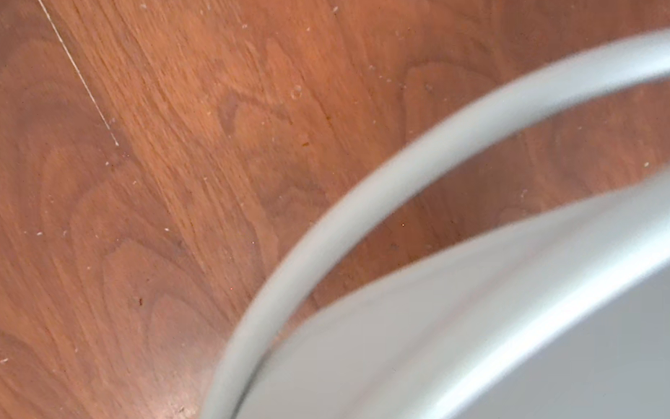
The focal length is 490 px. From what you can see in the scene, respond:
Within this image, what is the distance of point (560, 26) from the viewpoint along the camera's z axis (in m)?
0.24

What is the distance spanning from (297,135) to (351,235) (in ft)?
0.40

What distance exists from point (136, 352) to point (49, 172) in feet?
0.24

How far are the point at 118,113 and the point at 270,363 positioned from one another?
0.12m

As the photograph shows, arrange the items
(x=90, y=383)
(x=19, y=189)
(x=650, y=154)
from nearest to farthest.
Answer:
(x=19, y=189) < (x=90, y=383) < (x=650, y=154)

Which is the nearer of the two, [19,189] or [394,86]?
[19,189]

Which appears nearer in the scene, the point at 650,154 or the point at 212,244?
the point at 212,244

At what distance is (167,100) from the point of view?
6.76 inches

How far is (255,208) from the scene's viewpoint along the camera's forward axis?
0.19 m

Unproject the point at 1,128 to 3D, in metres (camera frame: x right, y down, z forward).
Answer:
(-0.116, -0.027, 0.148)

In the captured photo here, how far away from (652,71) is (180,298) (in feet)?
0.51

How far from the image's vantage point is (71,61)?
0.15 m

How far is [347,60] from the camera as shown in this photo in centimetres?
19.9

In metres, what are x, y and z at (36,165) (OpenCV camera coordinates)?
(-0.106, -0.015, 0.155)

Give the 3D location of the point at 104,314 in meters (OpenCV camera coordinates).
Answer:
(-0.090, 0.039, 0.174)

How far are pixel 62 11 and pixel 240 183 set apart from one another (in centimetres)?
8.6

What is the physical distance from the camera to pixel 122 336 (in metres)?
0.18

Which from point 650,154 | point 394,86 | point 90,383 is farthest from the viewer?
point 650,154

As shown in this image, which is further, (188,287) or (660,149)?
(660,149)

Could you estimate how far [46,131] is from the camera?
0.15m

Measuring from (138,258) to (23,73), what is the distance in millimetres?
75

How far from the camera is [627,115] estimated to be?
26.0cm

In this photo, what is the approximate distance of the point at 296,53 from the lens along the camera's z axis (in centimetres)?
19.0
